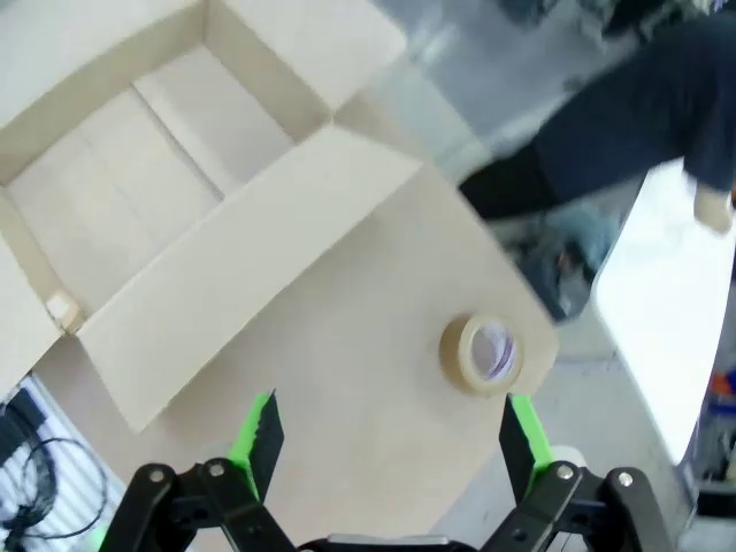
closest to cam between the spot at <173, 139> and the spot at <376, 56>?
spot at <376, 56>
Estimate how far from the lens the spot at <702, 285> is. Give it in millimetres.
856
For the log: distance between the spot at <173, 139> and the spot at <376, 56> in millimetres?
270
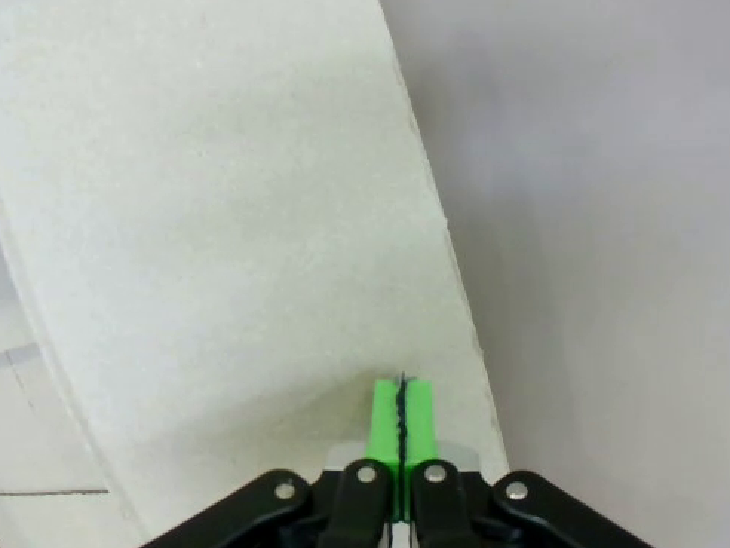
closest to cam between the spot at <241, 315> and the spot at <662, 202>?
spot at <241, 315>
Estimate how far from the lens the spot at <494, 507> is. Give it in millimetres.
94
For the log: distance between the spot at <122, 72> and the spot at <21, 440> in millimetres?
252
